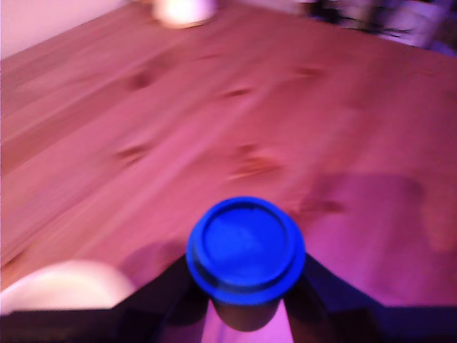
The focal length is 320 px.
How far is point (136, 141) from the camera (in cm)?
36.1
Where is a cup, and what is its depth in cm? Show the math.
Position in the image: (245, 251)
Opposite edges: (194, 228), (288, 289)
Apparent size = sqrt((288 - 194)^2 + (289 - 228)^2) = 112 px
Real size: about 3.3 cm
Depth = focal length * real size / apparent size = 320 * 3.3 / 112 = 9.4 cm
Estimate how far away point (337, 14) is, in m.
1.25
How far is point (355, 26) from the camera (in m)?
1.24
